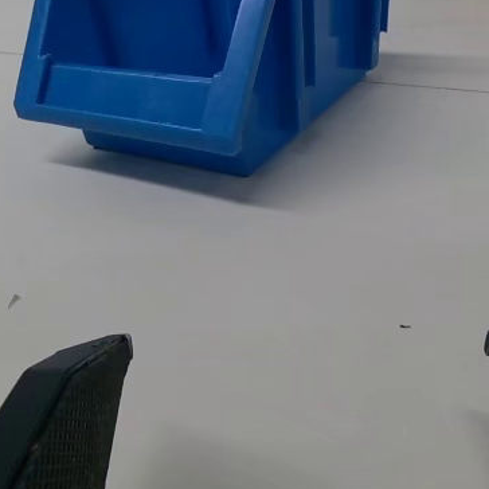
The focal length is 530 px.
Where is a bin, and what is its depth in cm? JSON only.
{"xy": [204, 94], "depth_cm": 19.7}
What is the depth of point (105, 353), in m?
0.09
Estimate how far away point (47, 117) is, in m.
0.23
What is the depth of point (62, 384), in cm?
7.3
